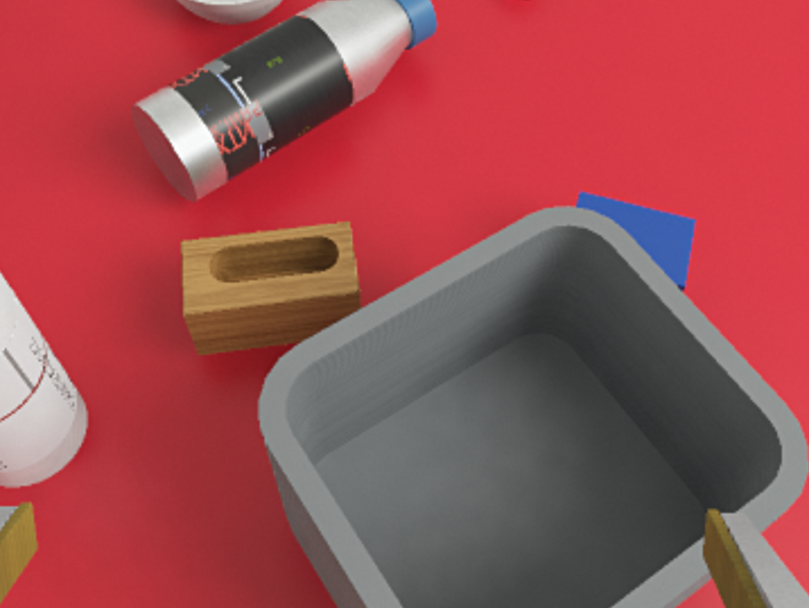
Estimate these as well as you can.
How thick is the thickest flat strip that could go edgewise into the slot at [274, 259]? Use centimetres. 1.6 centimeters
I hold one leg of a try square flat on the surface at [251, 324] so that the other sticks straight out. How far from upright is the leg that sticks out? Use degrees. 90°
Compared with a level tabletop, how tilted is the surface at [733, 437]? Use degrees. 90°
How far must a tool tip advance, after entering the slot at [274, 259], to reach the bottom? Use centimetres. 2.2 centimeters
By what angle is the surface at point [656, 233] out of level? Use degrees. 0°
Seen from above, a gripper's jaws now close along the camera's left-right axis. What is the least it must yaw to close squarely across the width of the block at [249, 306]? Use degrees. 80°
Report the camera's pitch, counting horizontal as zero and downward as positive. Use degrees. 61°
